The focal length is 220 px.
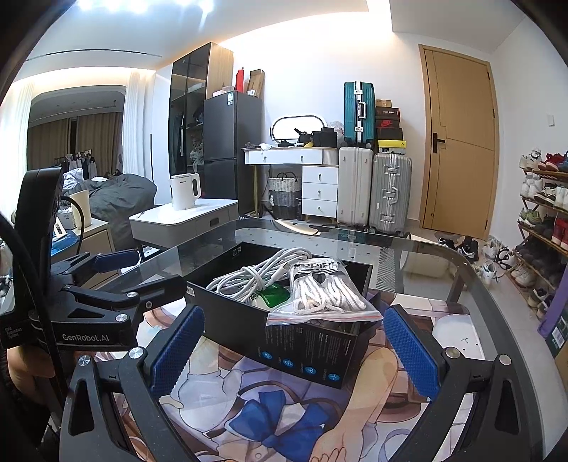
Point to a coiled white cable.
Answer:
(249,274)

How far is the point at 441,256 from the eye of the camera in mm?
462

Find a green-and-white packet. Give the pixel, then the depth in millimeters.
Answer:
[272, 297], 224 millimeters

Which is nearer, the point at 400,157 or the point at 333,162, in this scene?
the point at 400,157

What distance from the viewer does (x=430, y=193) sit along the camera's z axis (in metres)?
1.96

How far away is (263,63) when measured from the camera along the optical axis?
201.6 cm

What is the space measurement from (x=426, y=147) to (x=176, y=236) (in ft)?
7.69

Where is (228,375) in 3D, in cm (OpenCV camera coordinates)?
(-6.4, 12.4, 17.6)

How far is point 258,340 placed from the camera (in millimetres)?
179

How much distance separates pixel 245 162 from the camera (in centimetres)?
223.1

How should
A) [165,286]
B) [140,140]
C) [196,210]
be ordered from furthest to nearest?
[140,140] → [196,210] → [165,286]

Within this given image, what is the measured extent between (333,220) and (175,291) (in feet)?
6.56

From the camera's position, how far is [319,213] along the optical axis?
206.3 cm

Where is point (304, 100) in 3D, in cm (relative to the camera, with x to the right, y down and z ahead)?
(11.2, -164.6, 206.5)

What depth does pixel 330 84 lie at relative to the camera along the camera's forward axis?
1.89 metres

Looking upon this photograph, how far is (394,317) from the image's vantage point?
9.3 cm

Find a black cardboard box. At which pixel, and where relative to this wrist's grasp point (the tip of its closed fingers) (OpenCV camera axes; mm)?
(305, 348), offset (8, 45, 31)

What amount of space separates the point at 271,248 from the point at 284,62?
276.9 centimetres

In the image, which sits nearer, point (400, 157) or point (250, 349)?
point (250, 349)

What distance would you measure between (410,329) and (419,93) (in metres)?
2.55
